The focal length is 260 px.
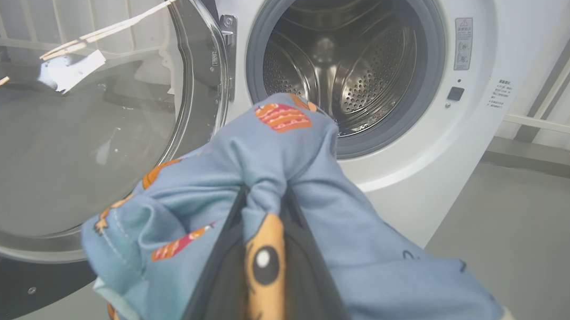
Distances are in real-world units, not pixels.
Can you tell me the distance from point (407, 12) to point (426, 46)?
2.35 inches

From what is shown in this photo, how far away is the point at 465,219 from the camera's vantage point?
892 millimetres

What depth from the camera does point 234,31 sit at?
0.395m

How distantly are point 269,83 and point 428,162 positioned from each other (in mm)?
328

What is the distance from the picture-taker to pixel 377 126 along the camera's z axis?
50.6 cm

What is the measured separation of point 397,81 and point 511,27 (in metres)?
0.171

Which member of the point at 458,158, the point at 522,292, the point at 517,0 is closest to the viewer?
the point at 517,0

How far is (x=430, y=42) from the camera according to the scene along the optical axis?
15.61 inches

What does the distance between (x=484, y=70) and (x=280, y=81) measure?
0.330m

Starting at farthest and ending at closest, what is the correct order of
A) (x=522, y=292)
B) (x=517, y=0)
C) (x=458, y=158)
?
1. (x=522, y=292)
2. (x=458, y=158)
3. (x=517, y=0)

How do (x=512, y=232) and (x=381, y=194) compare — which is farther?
(x=512, y=232)

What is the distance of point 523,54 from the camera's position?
1.266 feet

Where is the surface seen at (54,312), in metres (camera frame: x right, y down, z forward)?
(-0.436, 0.292, 0.473)

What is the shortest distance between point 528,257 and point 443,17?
79.9 centimetres

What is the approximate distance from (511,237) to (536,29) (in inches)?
29.04

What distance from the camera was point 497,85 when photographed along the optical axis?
1.359 ft

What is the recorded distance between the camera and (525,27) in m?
0.366

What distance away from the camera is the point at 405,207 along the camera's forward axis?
560 millimetres

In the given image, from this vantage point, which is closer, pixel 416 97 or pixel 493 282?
pixel 416 97

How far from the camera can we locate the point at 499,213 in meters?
0.943

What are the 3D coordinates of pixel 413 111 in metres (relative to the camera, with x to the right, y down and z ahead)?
(0.224, -0.085, 0.464)

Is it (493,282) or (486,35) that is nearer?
(486,35)

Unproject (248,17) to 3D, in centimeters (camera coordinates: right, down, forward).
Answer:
(-5.7, -22.0, 38.6)
